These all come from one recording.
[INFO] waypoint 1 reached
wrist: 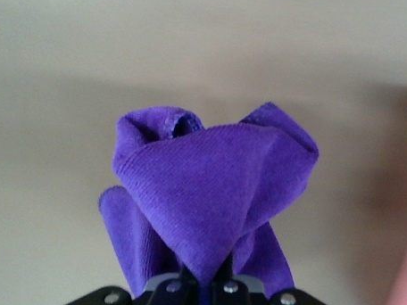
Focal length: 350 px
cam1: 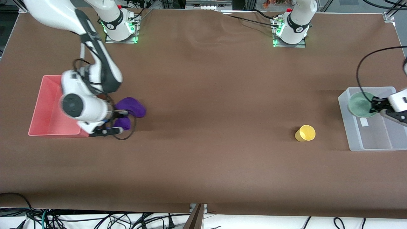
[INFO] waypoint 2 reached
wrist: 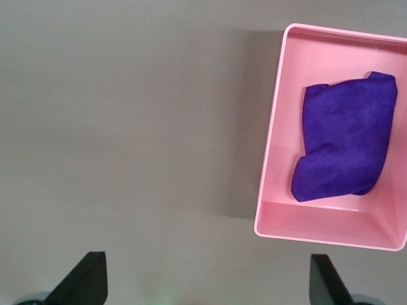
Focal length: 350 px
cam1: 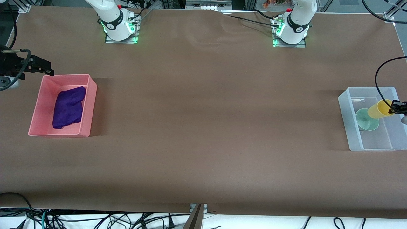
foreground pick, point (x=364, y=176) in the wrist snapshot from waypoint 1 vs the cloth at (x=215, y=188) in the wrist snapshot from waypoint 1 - the cloth at (x=215, y=188) in the wrist snapshot from waypoint 1
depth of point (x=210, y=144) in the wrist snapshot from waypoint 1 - 15 cm
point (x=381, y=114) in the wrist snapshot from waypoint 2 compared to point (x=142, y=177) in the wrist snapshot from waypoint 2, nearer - point (x=381, y=114) in the wrist snapshot from waypoint 2
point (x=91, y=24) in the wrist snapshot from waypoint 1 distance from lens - 26 cm
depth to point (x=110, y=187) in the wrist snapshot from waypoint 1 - 20 cm
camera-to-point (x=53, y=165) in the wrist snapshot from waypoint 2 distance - 65 cm
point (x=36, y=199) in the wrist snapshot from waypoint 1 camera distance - 33 cm
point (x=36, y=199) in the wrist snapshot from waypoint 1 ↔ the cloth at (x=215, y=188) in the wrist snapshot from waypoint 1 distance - 25 cm
